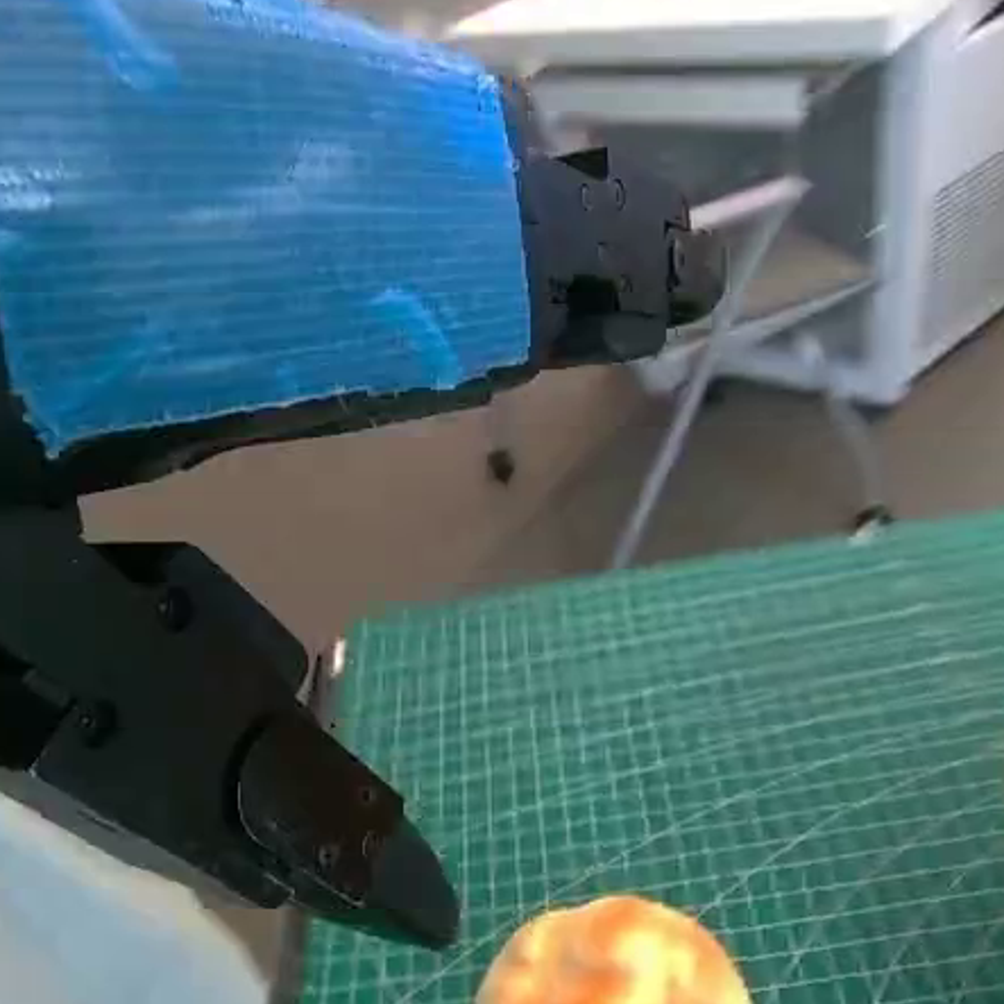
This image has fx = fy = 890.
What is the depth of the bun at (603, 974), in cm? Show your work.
True span ~ 7.3 cm
Endpoints: (486, 974), (739, 974)
Span in pixels = 739 - 486 = 253 px
Distance from the camera = focal length * true span / span in pixels = 890 * 7.3 / 253 = 25.7 cm
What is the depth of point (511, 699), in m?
0.38
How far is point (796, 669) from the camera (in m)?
0.37
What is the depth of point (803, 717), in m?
0.35
